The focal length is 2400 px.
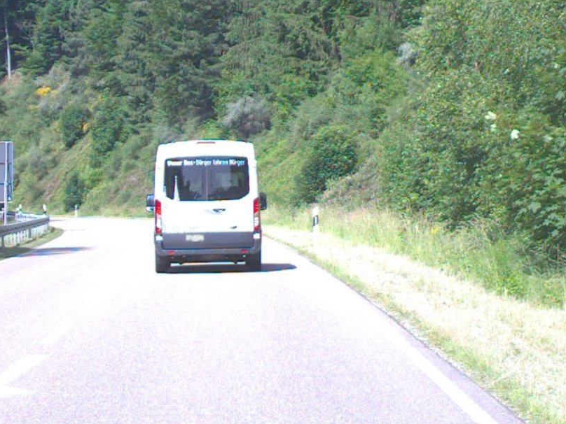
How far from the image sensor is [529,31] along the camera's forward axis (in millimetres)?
37579

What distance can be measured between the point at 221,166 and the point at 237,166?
28 centimetres

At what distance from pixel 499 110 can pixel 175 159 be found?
23.9ft

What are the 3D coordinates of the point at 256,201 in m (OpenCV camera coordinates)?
(-0.49, -0.19, 43.75)

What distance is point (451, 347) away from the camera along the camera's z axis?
2317 centimetres

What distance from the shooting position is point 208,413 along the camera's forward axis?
1648 cm

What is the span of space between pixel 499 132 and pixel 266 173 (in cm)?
628

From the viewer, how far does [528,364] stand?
66.1ft

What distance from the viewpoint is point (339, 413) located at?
1649cm

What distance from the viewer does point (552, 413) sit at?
16.4 metres

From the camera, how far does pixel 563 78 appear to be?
3629 centimetres

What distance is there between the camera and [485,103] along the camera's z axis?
129 ft

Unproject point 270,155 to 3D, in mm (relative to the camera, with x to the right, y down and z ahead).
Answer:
(-238, -1019, 43796)

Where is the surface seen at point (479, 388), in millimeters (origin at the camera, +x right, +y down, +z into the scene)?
(1504, 1349, 18408)

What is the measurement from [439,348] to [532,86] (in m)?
16.0

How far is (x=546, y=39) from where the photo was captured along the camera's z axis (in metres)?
37.8
